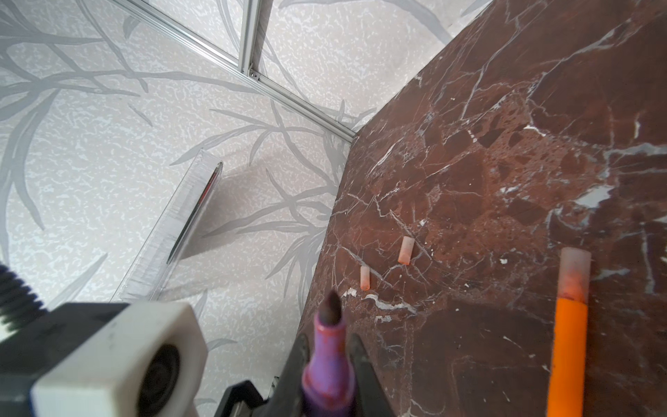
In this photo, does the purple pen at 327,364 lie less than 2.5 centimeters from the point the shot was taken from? no
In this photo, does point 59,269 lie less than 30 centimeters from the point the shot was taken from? no
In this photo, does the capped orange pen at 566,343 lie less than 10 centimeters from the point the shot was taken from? no
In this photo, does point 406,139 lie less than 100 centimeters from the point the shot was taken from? yes
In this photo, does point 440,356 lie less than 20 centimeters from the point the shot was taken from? no
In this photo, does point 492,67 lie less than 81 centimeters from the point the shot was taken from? yes
